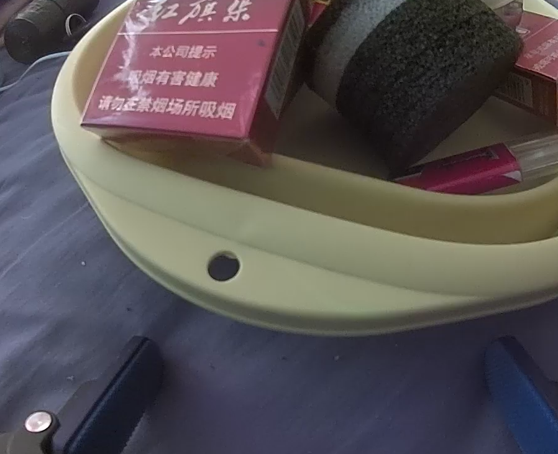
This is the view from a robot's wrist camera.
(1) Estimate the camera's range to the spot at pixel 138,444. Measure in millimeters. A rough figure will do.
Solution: 93 millimeters
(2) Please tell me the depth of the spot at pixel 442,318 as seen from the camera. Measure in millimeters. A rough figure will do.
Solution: 82 millimeters
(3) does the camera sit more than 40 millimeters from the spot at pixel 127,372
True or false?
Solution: true
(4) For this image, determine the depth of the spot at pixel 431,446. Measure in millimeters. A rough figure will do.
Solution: 86 millimeters
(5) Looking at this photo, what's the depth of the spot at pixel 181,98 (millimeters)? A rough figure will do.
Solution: 84 millimeters
